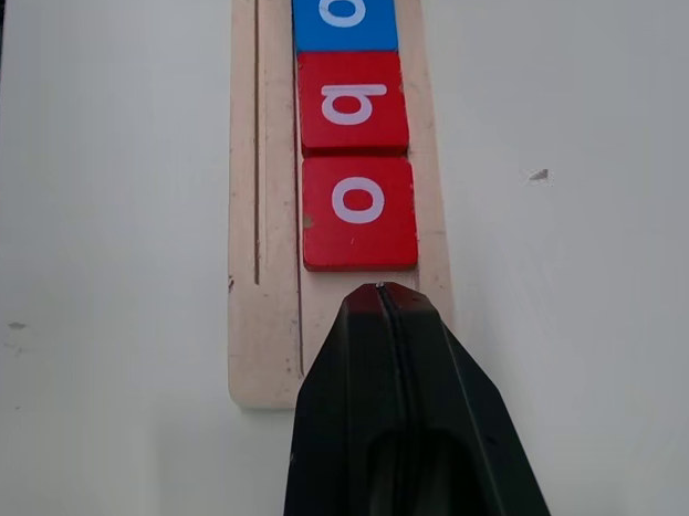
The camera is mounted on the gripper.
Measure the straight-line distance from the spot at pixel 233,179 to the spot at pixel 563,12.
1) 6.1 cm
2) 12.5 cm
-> 2
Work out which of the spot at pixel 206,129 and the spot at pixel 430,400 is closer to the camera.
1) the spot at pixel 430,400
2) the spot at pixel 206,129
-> 1
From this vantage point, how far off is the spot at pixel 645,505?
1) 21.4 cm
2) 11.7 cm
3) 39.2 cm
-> 2
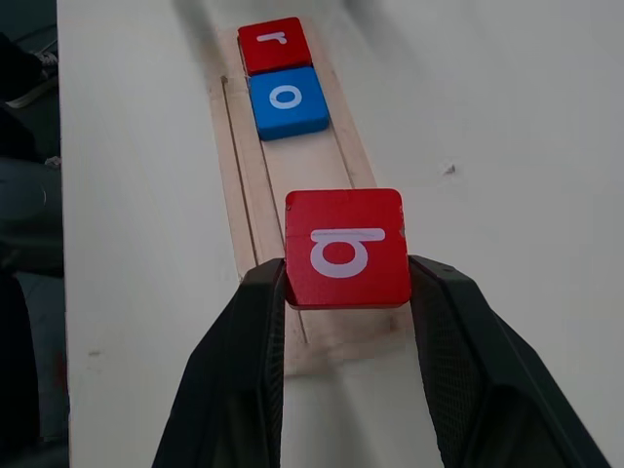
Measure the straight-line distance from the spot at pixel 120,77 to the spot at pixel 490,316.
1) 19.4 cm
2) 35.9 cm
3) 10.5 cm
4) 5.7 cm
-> 1
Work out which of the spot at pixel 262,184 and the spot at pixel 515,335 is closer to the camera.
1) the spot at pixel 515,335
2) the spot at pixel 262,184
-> 1
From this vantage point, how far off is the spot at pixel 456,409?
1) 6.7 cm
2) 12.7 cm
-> 1
